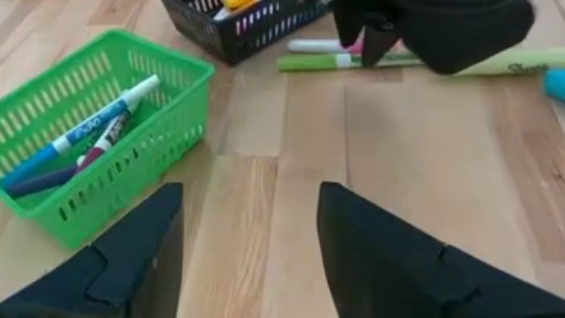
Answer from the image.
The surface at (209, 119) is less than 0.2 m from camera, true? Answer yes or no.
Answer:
no
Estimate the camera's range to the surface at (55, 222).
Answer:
Close to 0.263 m.
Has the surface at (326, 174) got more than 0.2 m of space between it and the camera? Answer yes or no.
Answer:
yes
